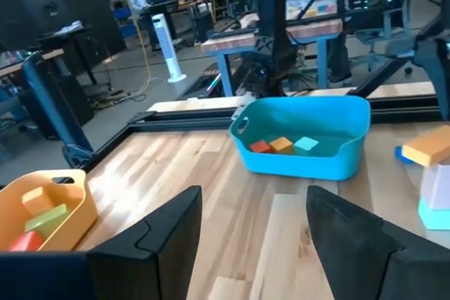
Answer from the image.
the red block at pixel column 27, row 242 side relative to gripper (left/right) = left
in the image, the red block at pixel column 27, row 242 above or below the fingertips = below
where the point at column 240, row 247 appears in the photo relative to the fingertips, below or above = below
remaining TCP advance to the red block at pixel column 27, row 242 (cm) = 21.5
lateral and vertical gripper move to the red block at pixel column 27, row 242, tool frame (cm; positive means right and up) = [-30.1, -19.4]
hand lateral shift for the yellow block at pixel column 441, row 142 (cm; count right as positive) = +19.8
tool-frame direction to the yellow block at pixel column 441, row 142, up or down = down
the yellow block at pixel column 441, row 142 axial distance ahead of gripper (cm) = 15.9
